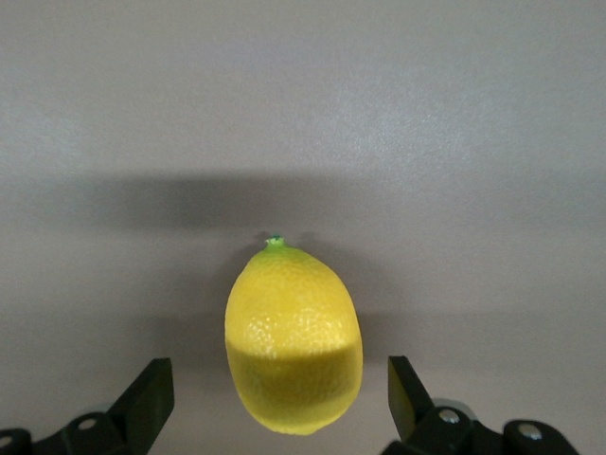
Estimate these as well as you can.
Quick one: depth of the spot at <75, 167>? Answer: approx. 0.190 m
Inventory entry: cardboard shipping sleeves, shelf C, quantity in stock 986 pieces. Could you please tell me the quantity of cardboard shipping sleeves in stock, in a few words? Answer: 986 pieces
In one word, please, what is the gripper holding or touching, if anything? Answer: Nothing
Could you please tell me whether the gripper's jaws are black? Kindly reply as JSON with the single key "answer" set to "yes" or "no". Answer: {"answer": "yes"}
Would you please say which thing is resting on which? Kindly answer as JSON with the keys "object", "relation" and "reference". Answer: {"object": "lemon", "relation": "on", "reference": "plain greyish surface"}
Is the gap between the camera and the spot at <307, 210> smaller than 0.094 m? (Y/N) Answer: N
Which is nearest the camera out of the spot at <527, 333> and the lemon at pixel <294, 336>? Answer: the lemon at pixel <294, 336>
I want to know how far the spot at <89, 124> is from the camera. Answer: approx. 0.186 m
